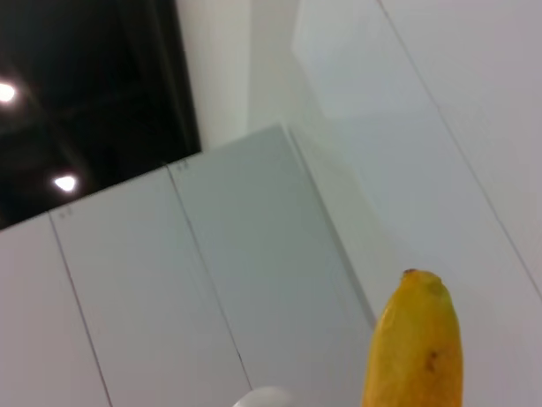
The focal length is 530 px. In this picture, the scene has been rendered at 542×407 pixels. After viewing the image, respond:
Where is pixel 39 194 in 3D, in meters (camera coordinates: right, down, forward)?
(-1.994, -0.076, 4.655)

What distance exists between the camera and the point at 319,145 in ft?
3.943

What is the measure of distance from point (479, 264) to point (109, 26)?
3.589m

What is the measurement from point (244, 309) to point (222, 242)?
0.184m

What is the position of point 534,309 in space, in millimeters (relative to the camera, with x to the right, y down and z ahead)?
(313, 126, 638)

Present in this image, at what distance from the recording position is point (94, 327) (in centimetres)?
138.1

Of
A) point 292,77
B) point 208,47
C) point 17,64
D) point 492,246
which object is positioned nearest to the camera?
point 492,246

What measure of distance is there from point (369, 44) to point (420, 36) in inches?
5.46

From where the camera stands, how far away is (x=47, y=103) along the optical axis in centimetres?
412.0

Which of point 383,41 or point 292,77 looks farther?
point 292,77

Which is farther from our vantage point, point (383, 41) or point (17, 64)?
point (17, 64)

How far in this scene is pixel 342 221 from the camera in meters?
1.250

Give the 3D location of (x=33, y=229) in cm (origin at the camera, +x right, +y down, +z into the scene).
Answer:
(-63.4, 6.9, 144.7)

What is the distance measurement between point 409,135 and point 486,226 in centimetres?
17.8

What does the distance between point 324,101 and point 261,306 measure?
22.99 inches

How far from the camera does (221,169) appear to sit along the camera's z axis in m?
1.464

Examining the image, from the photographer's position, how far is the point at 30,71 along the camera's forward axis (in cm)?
390.9

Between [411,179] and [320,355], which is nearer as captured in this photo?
[411,179]

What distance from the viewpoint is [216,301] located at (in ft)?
4.535

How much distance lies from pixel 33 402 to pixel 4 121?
10.818 feet

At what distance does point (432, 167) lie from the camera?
738 mm

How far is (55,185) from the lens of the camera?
4648 mm

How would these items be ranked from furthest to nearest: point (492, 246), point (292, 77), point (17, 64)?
point (17, 64)
point (292, 77)
point (492, 246)
